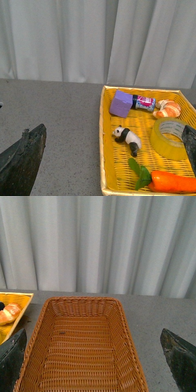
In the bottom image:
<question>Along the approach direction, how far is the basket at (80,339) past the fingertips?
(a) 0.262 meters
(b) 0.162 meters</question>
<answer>a</answer>
